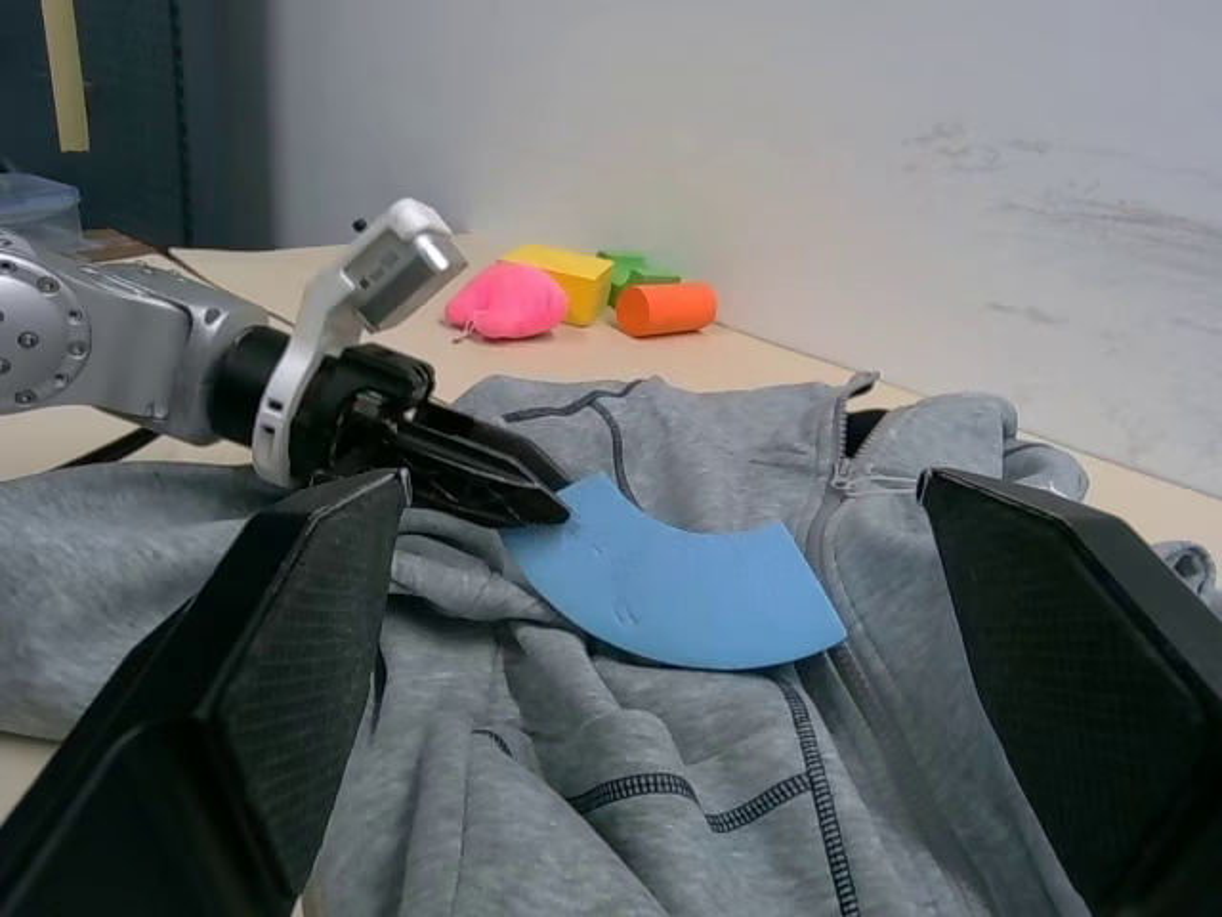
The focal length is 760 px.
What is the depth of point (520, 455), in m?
0.311
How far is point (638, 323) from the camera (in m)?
0.707
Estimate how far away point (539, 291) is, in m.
0.656
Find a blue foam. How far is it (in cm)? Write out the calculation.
Location: (676, 597)
Opposite edges: (503, 532), (843, 627)
Size in pixels = √((843 - 503)² + (627 - 532)²) = 353 px
True size ≈ 13.4 cm
Depth = focal length · true size / size in pixels = 760 · 13.4 / 353 = 28.8 cm
